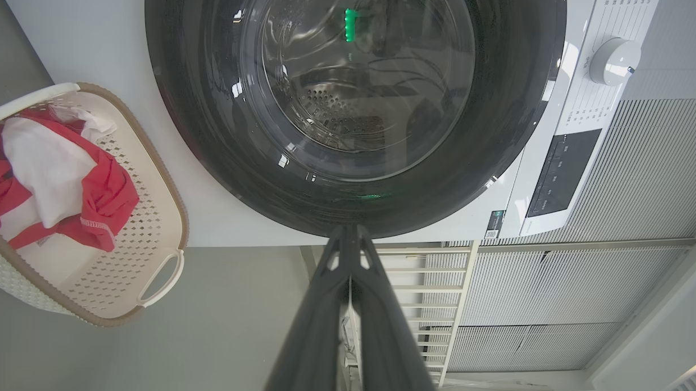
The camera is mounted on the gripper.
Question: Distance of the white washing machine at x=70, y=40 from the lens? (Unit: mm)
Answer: 408 mm

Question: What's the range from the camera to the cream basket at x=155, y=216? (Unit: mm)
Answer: 513 mm

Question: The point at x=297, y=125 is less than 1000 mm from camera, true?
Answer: Yes

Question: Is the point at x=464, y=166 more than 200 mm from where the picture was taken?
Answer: Yes

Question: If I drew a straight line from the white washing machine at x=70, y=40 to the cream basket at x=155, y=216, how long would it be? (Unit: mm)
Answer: 306 mm

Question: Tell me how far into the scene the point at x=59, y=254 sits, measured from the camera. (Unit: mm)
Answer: 421 mm

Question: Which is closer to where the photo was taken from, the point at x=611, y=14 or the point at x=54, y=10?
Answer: The point at x=611, y=14

